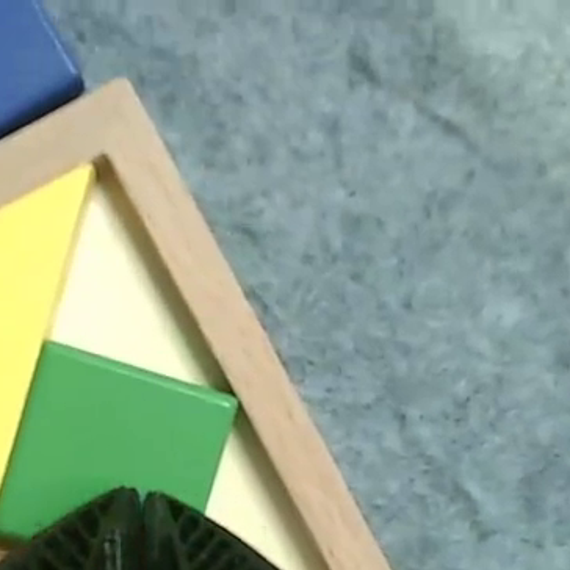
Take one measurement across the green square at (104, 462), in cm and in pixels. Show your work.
Actual size ≈ 3.5 cm
Endpoints: (17, 437), (209, 494)
Apparent size = √((209 − 17)² + (494 − 437)²) = 200 px
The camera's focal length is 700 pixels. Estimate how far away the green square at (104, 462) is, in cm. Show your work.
Depth = focal length × actual size / apparent size = 700 × 3.5 / 200 = 12.2 cm
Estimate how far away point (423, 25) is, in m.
0.13
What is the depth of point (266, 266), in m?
0.13
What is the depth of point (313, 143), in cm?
13.2
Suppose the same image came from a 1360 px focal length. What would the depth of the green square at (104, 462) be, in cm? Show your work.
Depth = focal length × actual size / apparent size = 1360 × 3.5 / 200 = 23.8 cm
